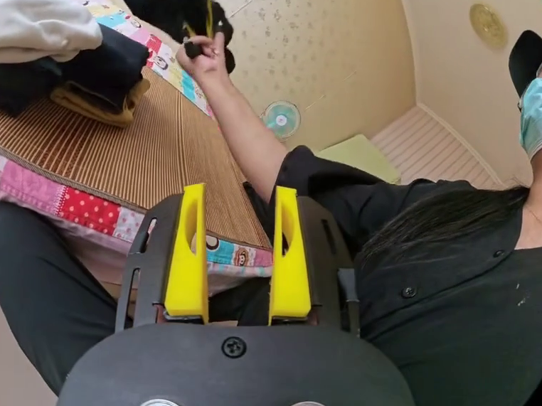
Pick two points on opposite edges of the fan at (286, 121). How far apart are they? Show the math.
Physical size: about 38.3 cm
Opposite edges: (271, 104), (295, 131)
Apparent size = sqrt((295 - 271)^2 + (131 - 104)^2) = 36 px
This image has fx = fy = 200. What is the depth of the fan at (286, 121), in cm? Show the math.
Distance from the camera = focal length * physical size / apparent size = 200 * 38.3 / 36 = 212.8 cm
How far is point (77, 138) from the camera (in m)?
0.38
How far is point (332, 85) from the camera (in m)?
2.14
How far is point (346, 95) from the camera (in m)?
2.29
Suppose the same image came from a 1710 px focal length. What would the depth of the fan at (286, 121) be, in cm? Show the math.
Distance from the camera = focal length * physical size / apparent size = 1710 * 38.3 / 36 = 1819.2 cm
